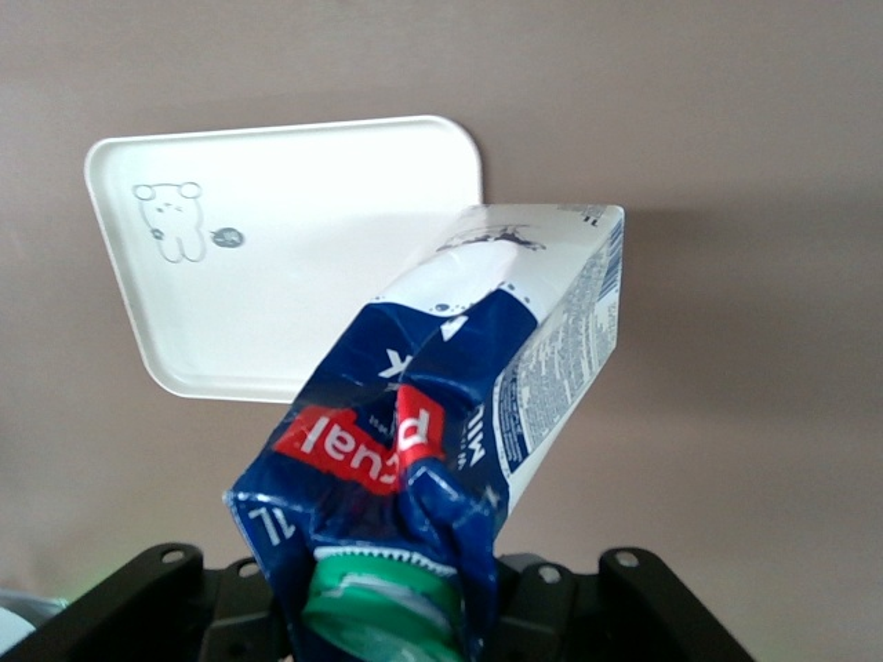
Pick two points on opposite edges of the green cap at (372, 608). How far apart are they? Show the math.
Actual size ≈ 3.0 cm
Edges: (305, 608), (460, 608)
Size in the image = 460 − 305 = 155 px
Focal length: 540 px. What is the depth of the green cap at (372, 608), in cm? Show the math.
Depth = focal length × actual size ÷ size in the image = 540 × 3.0 ÷ 155 = 10.5 cm
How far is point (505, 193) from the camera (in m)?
0.362
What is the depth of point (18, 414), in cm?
55.4
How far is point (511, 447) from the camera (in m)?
0.141
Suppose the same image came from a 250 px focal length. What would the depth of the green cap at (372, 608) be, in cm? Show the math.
Depth = focal length × actual size ÷ size in the image = 250 × 3.0 ÷ 155 = 4.8 cm
